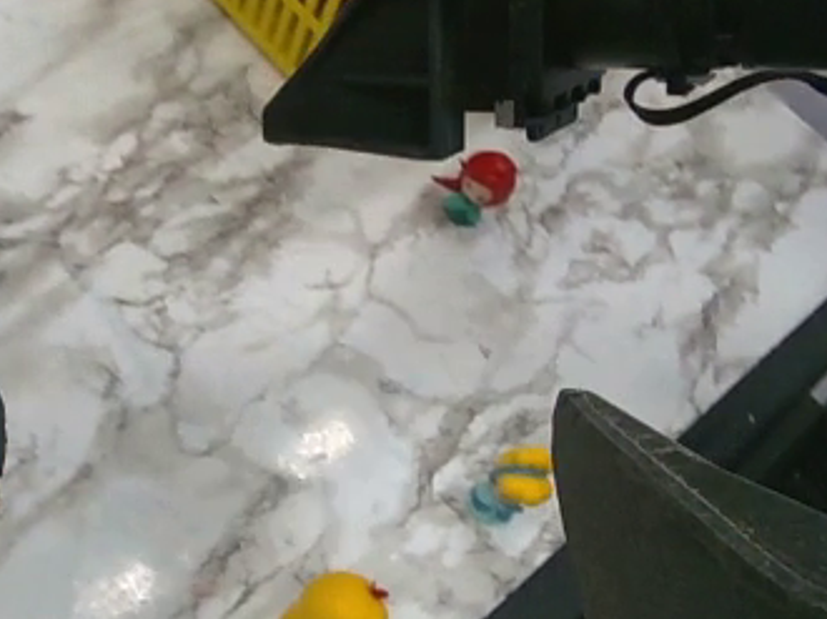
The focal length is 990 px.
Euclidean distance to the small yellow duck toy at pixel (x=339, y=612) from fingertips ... 295 mm
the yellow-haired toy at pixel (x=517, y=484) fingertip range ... 362 mm
